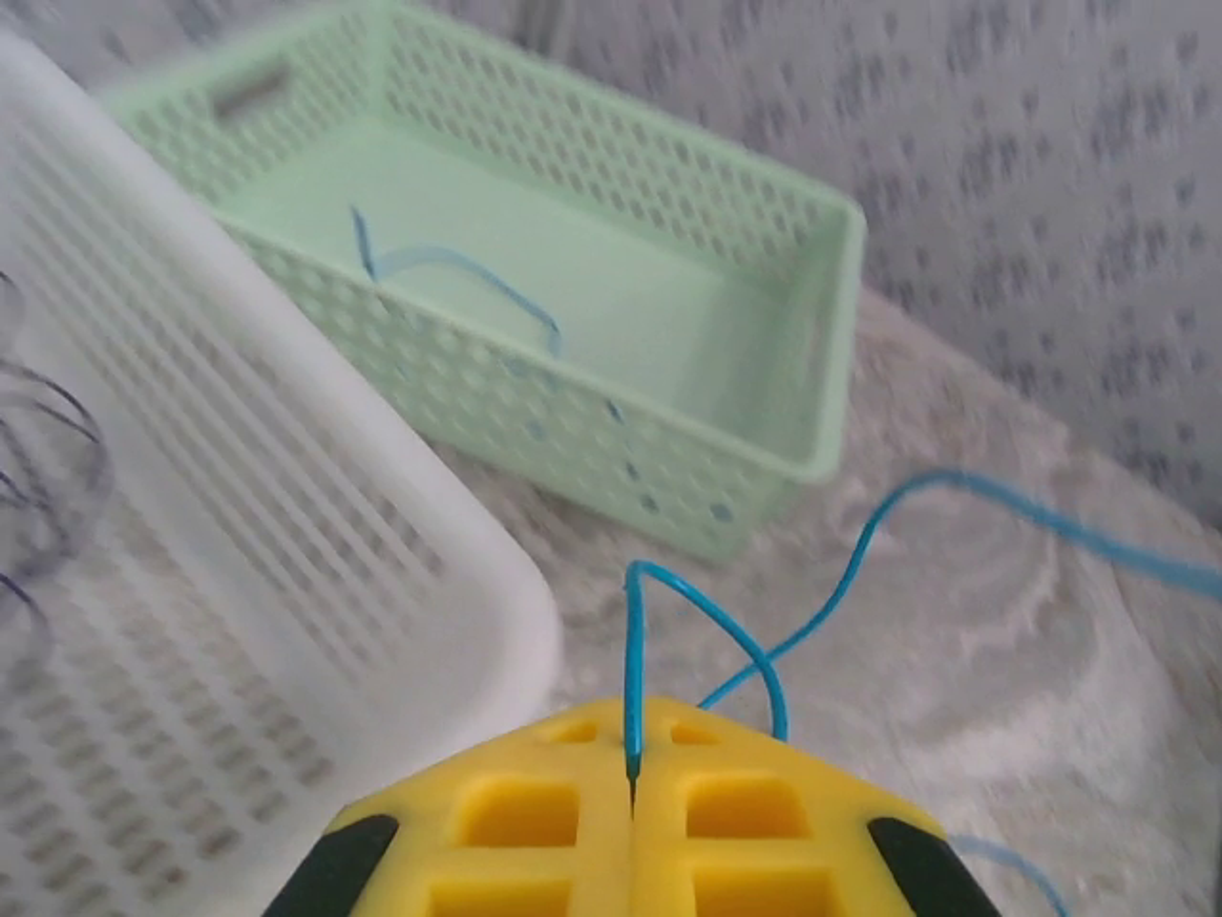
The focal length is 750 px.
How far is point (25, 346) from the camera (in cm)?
30.5
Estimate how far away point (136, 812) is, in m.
0.22
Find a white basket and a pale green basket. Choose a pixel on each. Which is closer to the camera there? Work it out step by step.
White basket: at (294, 619), depth ≈ 25.9 cm
Pale green basket: at (694, 268), depth ≈ 50.4 cm
Comparison: 25.9 < 50.4
Answer: white basket
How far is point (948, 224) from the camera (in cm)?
58.0
